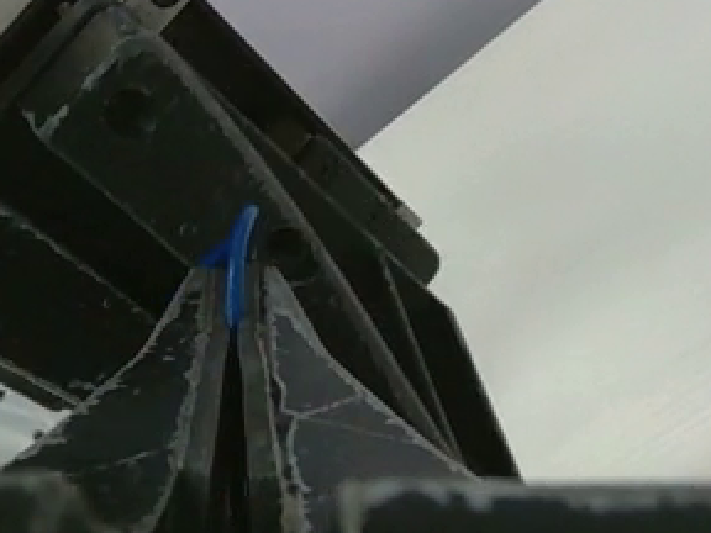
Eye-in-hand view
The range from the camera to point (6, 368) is 16.3 cm.
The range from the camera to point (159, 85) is 15.0 cm.
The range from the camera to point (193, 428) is 9.1 cm.
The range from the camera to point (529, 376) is 54.2 cm.
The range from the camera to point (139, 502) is 7.1 cm.
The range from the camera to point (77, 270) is 15.7 cm.
